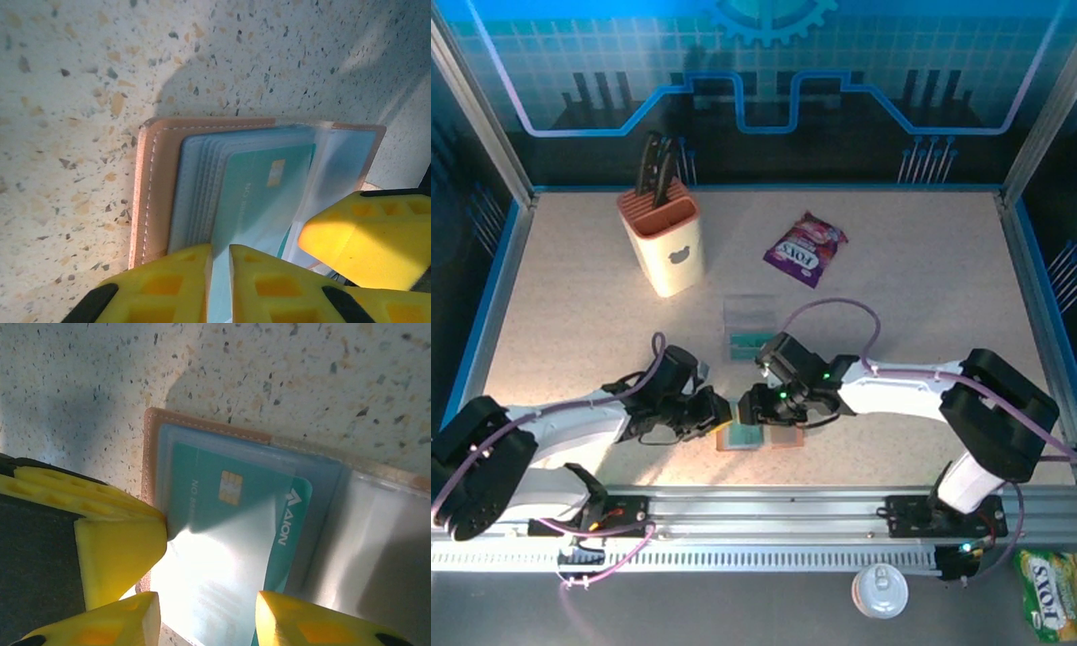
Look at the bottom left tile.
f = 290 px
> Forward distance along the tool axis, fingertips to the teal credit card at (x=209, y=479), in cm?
2.5 cm ahead.
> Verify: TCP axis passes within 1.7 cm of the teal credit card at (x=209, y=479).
no
